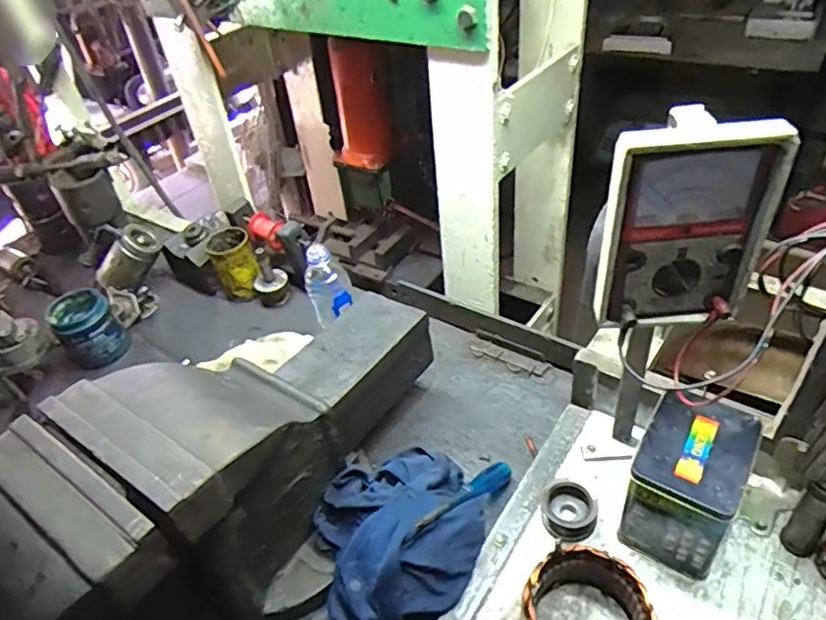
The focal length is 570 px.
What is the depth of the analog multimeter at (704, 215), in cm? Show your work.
Opposite edges: (693, 103), (693, 318)
Actual size ~ 17.8 cm
Apparent size = 318 - 103 = 215 px
Distance from the camera = focal length * actual size / apparent size = 570 * 17.8 / 215 = 47.2 cm
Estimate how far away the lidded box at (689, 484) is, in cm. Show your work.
Opposite edges: (720, 403), (657, 561)
Actual size ~ 17.5 cm
Apparent size = sqrt((720 - 657)**2 + (561 - 403)**2) = 170 px
Distance from the camera = focal length * actual size / apparent size = 570 * 17.5 / 170 = 58.7 cm
